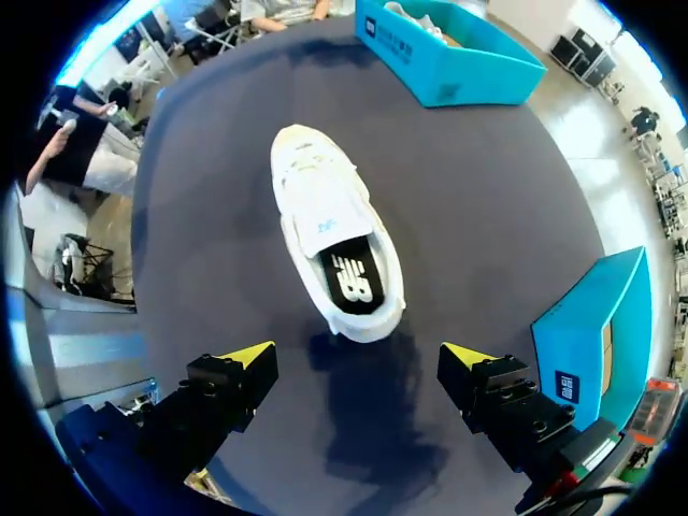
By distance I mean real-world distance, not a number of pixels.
distance from the point at 432,178 to the point at 391,289 is roughly 8in
Of the point at 385,355 and the point at 348,219, the shallower in depth is the point at 348,219.
From the viewpoint of this photo, the point at 467,163 is 12in away.
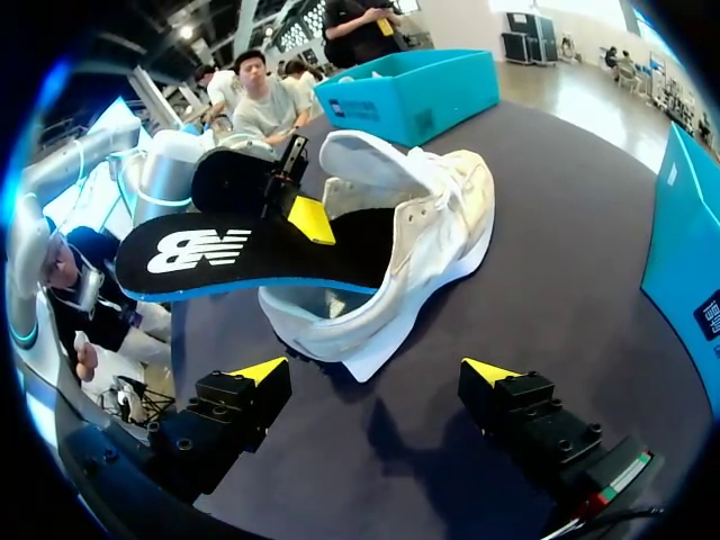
distance from the point at 398,251 to the shoe @ 444,225 is roughly 2in
Of the point at 398,251 and the shoe @ 444,225, the shallower in depth is the point at 398,251.
From the viewpoint of this photo, the point at 396,159 is 6in away.
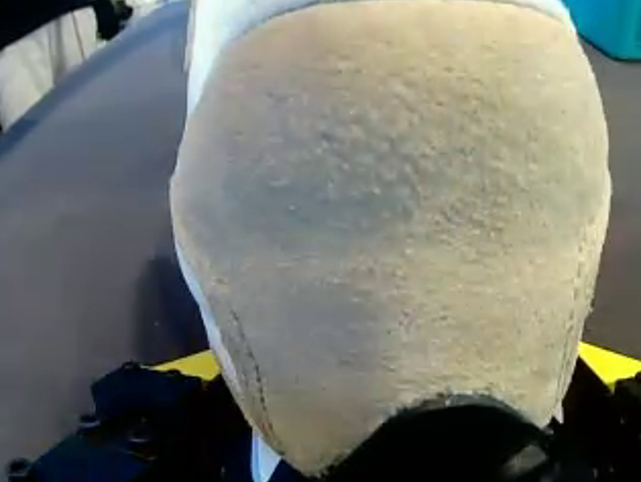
distance from the point at 629,375 to the point at 603,289 is roughly 3in
Of the point at 603,289 and the point at 145,232, the shallower in depth is the point at 603,289.
From the viewpoint of this photo, the point at 446,21 is 2in away.
